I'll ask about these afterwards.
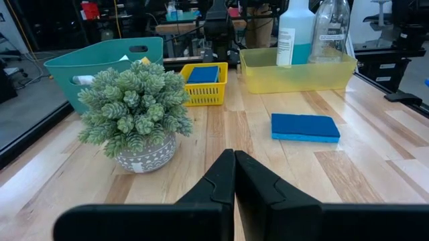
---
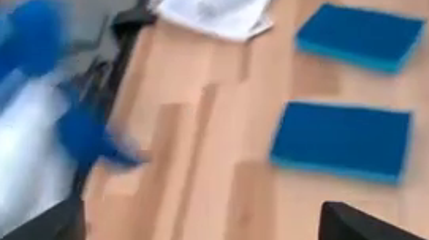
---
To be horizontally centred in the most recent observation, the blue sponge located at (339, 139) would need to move left.
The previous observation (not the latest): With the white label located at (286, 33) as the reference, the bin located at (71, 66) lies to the left in the picture.
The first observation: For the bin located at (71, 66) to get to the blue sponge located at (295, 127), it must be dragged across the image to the right.
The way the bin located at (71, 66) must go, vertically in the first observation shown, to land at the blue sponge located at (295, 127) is down.
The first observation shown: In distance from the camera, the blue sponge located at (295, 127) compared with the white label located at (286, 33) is closer.
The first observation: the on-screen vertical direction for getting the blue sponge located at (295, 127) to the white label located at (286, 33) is up
